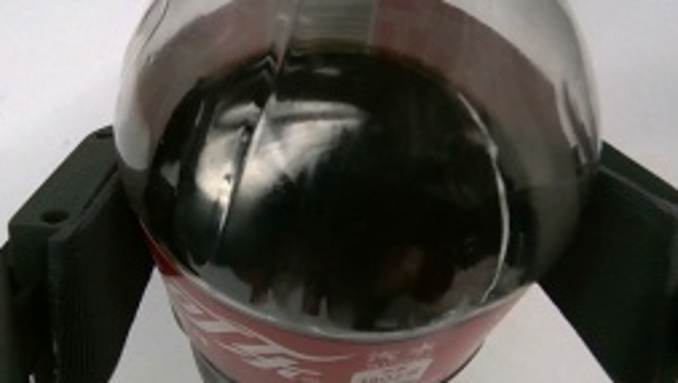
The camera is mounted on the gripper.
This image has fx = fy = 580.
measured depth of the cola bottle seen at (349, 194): 6.6 centimetres
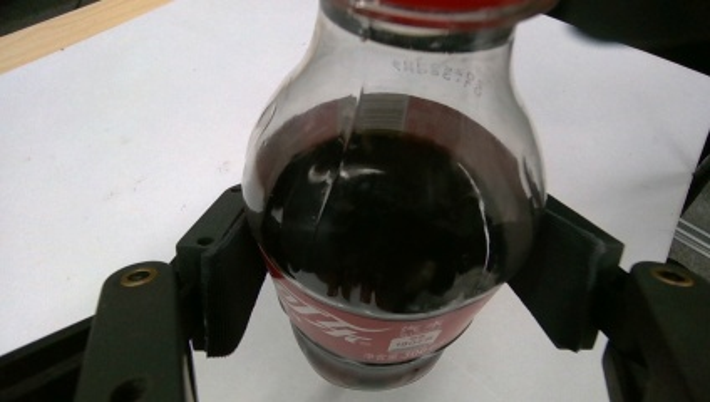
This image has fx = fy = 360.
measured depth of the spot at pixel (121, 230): 23.2 centimetres
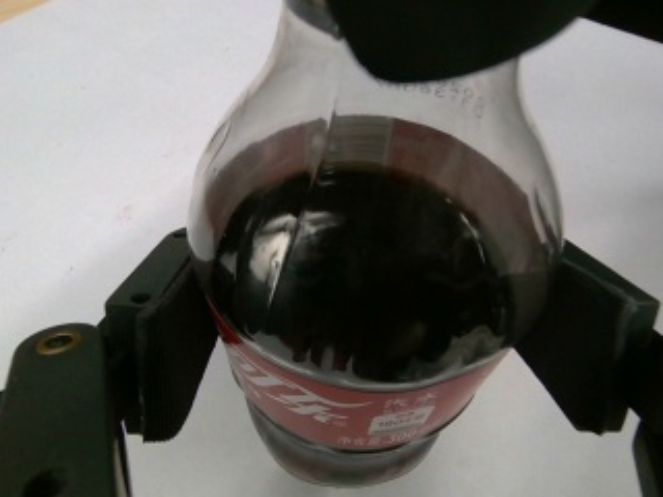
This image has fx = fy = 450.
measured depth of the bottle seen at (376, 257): 6.5 centimetres
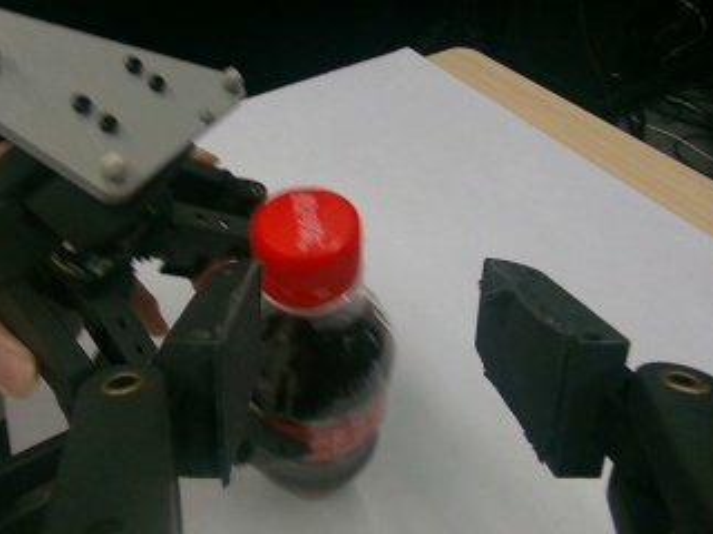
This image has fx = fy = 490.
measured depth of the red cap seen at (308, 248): 12.5 centimetres
